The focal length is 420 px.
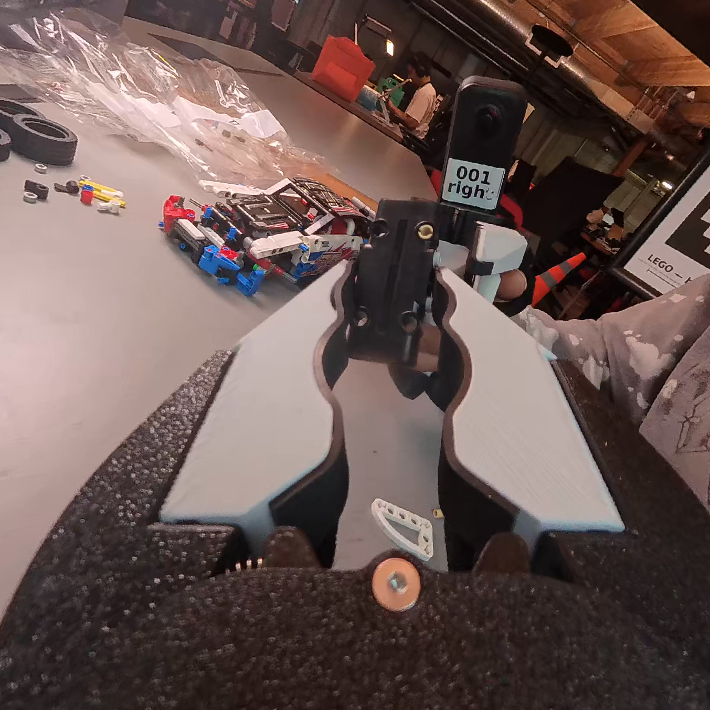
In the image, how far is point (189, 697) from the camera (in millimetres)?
49

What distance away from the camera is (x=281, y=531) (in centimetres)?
6.5

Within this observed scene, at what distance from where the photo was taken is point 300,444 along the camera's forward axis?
77 millimetres

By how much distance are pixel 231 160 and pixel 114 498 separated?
47.3cm

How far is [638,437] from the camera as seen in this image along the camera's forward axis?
0.073m

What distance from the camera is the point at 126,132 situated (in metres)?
0.453

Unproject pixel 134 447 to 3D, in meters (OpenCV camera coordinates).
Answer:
(-0.037, 0.015, 0.079)

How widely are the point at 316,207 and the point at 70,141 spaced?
208mm

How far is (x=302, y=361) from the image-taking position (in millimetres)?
95

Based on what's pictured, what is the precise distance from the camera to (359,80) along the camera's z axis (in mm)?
2483

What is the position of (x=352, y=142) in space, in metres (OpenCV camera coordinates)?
(-0.001, -0.581, 1.101)

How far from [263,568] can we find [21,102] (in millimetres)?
552

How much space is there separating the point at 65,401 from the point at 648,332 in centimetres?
43.9

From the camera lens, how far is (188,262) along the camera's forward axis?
1.163 ft

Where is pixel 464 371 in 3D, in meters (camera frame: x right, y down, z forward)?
(0.025, 0.003, 0.092)

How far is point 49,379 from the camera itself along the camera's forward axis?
22.5 cm
